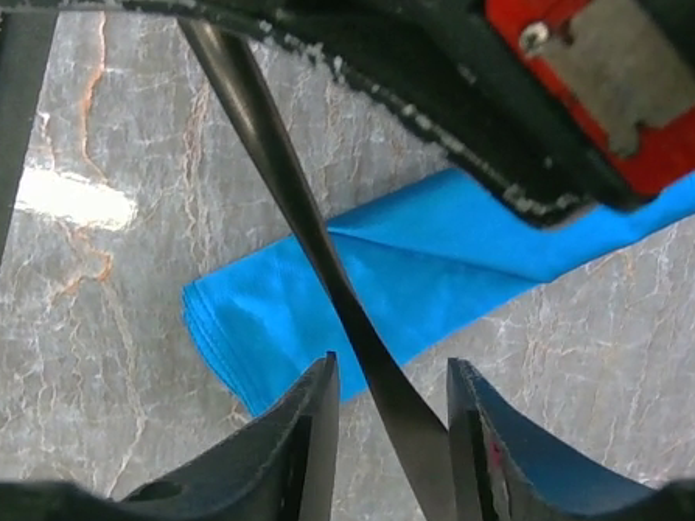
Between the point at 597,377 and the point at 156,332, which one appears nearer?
the point at 156,332

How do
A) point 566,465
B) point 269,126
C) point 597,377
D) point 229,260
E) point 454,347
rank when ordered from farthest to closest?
point 597,377
point 454,347
point 229,260
point 269,126
point 566,465

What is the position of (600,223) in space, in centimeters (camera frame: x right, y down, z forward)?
(13.2, -2.0, 30.9)

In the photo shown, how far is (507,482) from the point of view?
0.252 feet

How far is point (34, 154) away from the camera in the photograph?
0.870 feet

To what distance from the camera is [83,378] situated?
0.295 metres

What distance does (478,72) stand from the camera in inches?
1.97

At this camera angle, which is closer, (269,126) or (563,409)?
(269,126)

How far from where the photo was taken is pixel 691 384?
383mm

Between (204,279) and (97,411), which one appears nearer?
(204,279)

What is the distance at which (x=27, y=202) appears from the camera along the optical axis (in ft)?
0.884

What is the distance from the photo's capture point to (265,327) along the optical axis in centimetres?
28.4

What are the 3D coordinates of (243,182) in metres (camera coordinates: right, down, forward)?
(-0.047, -0.035, 0.287)

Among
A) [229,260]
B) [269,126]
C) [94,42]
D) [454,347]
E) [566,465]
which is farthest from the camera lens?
[454,347]

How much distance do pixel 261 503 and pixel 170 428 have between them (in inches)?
10.11

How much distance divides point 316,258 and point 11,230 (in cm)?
20.1

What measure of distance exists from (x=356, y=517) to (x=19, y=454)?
0.591 feet

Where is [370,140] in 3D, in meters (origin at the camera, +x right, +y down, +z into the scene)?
(0.012, -0.057, 0.294)

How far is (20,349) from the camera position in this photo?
0.285m

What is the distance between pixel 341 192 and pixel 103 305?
0.400 ft

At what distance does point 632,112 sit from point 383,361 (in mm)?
95

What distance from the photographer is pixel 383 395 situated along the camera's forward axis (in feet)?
0.444

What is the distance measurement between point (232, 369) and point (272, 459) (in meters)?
0.205
